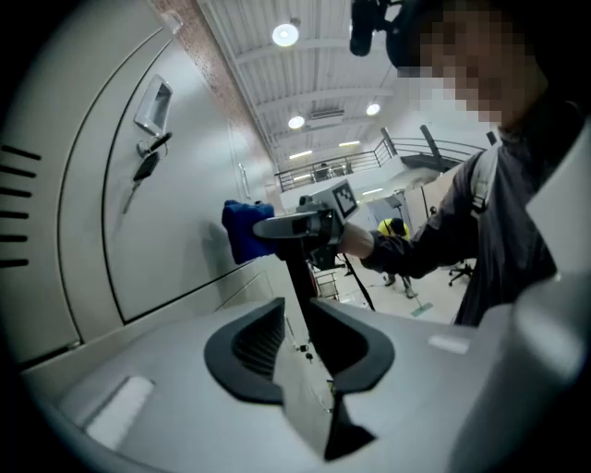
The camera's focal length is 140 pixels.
Find which of the spot at (223, 247) and the spot at (398, 178) lies farther from the camera.
the spot at (398, 178)
distance from camera to the spot at (197, 164)? Report lengths in centimeters.
around 17.2 centimeters
By how much does the camera's distance to the spot at (294, 299) exceed its distance to the spot at (245, 248)? Report lengths in centimeters.
around 40.3 centimeters
need distance the spot at (197, 164) to the spot at (294, 299)
Report lengths in centimeters.
around 56.8 centimeters
Tell me if the spot at (279, 120) is nearer to the camera than 300 centimeters.
no
distance camera the spot at (374, 212)
Report lengths in centimeters.
around 388.8 centimeters
